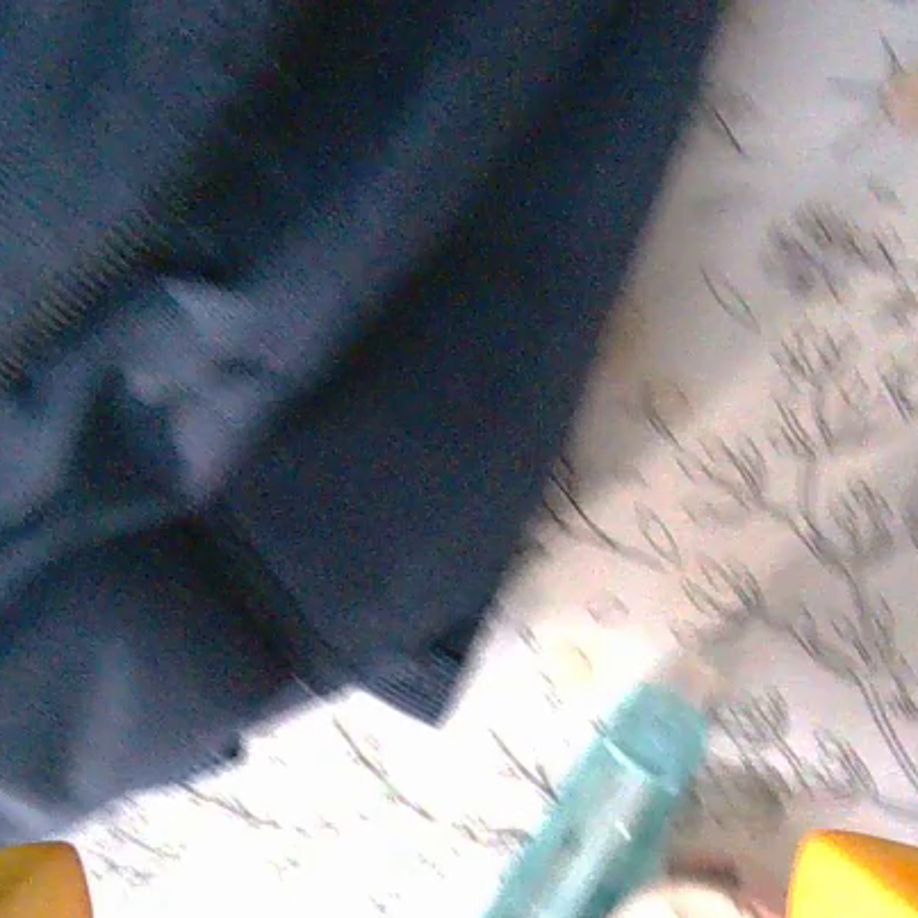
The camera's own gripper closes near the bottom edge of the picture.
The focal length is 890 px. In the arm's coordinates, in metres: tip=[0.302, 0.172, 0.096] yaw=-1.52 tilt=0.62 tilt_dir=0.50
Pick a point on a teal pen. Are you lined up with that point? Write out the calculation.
Teal pen: pixel (572, 866)
Going straight down, the gripper lands at: (553, 786)
Gap right in the picture ≈ 0.003 m
Gap up in the picture ≈ -0.014 m
Picture right, in the arm's axes = (cos(yaw), sin(yaw)) = (cos(-1.52), sin(-1.52)) = (0.051, -0.999)
Picture up, in the arm's axes = (-sin(yaw), cos(yaw)) = (0.999, 0.051)
Move = gap right · picture right + gap up · picture up = 0.003 · (0.051, -0.999) + (-0.014) · (0.999, 0.051) = (-0.014, -0.004) m
Goal = tip + move = (0.302, 0.172) + (-0.014, -0.004) = (0.288, 0.168) m
Length of the move = √((-0.014)² + (-0.004)²) = 0.015 m
Lined up (within 0.02 m)? 0.015 < 0.02, so yes
